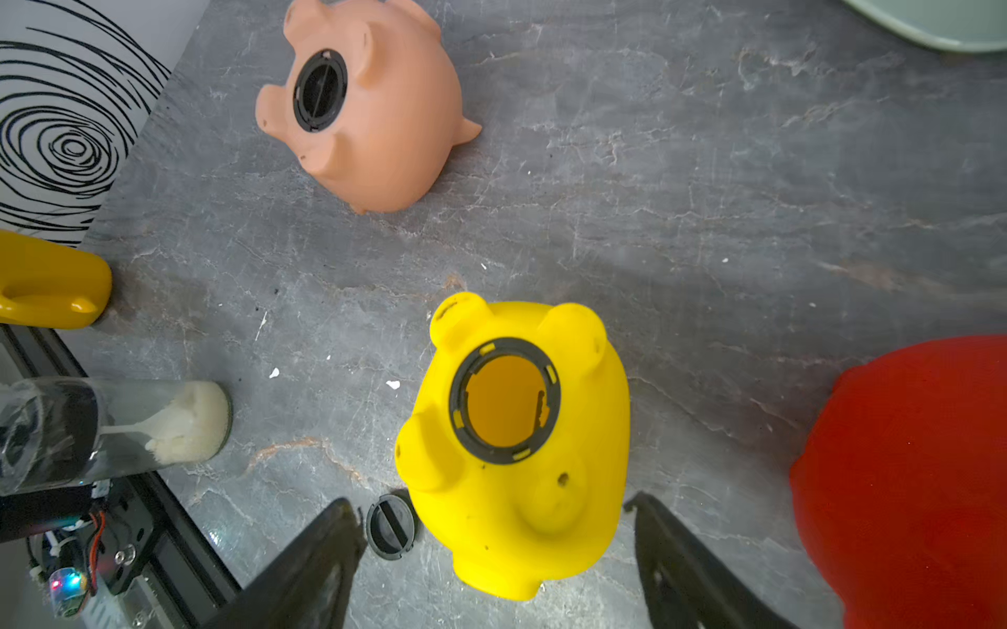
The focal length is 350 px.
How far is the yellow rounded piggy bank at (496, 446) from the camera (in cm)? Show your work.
Actual size ≈ 8.8 cm
Endpoints: (398, 436), (627, 460)
Apparent size = sqrt((627 - 398)^2 + (460 - 436)^2) = 230 px
Distance = focal length * actual size / apparent size = 350 * 8.8 / 230 = 13.4 cm
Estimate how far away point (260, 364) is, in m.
0.30
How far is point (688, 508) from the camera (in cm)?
19.0
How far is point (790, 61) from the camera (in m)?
0.21
